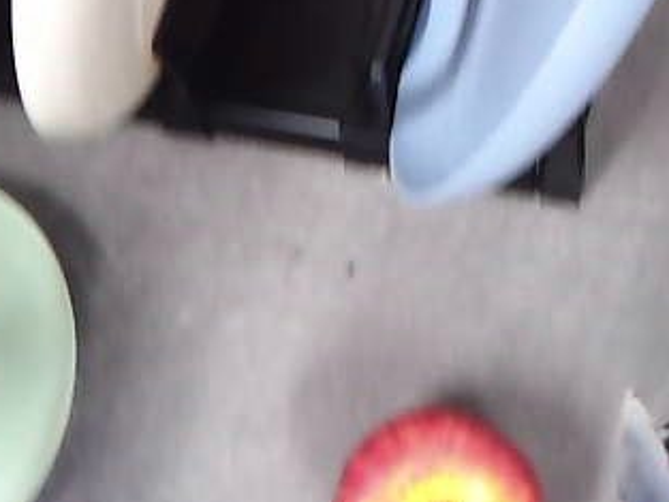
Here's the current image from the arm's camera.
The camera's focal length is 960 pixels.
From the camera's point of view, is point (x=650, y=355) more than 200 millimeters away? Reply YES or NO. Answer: YES
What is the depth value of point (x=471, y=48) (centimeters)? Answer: About 39.9 centimeters.
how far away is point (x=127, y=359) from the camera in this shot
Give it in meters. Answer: I'd estimate 0.415 meters.
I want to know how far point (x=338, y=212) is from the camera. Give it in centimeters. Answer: Around 41.3 centimeters.
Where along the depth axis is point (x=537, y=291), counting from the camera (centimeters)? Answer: Roughly 38.3 centimeters from the viewpoint.
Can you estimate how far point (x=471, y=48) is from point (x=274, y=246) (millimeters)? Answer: 117 millimeters
